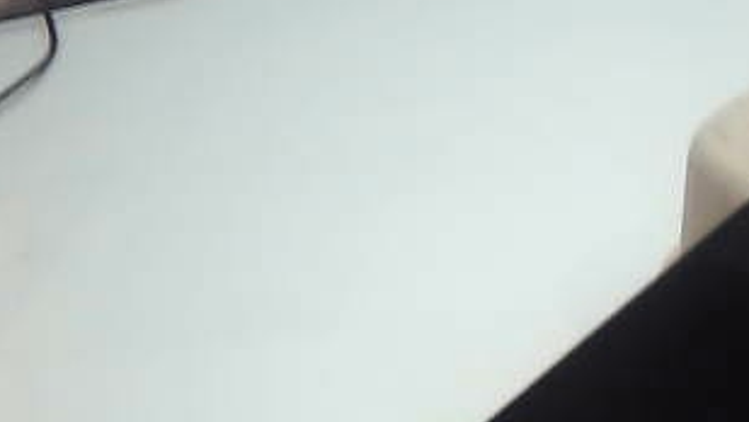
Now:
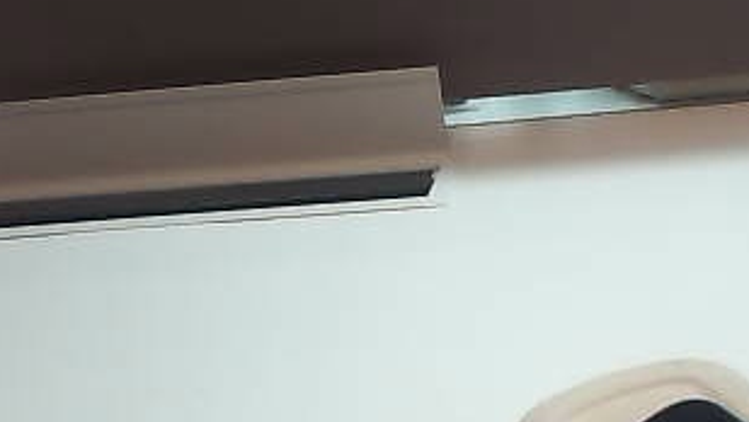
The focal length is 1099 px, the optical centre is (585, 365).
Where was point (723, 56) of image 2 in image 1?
out of view
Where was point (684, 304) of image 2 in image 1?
out of view
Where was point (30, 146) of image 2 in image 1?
out of view
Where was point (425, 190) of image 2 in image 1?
out of view
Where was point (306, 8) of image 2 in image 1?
out of view
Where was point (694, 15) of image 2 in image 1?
out of view
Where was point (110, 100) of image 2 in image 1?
out of view
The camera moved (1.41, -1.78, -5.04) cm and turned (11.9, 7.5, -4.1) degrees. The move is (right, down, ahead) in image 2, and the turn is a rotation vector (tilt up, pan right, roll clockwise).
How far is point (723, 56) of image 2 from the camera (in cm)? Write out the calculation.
In image 1: out of view, so can't triangulate
Depth ≈ 77.2 cm
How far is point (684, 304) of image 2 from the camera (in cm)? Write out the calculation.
In image 1: out of view, so can't triangulate
Depth ≈ 52.3 cm
